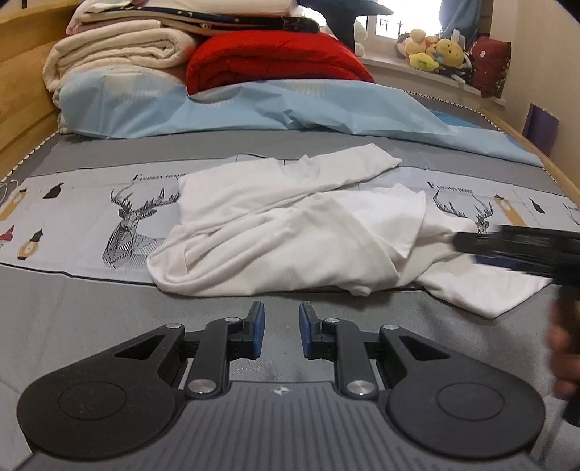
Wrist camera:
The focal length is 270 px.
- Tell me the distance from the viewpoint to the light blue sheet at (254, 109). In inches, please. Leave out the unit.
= 26.2
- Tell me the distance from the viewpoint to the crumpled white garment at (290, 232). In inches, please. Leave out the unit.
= 12.5
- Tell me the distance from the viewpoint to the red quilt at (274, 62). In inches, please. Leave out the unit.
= 24.2
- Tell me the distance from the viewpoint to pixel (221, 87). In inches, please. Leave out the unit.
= 26.2
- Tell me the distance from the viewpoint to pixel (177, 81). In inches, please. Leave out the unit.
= 26.2
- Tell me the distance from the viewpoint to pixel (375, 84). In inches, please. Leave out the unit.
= 24.8
